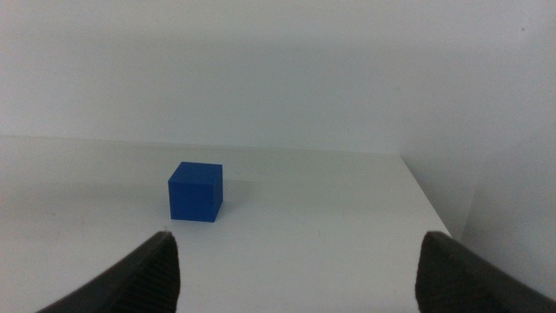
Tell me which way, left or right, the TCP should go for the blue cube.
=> left
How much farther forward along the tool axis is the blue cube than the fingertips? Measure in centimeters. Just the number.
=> 29.4
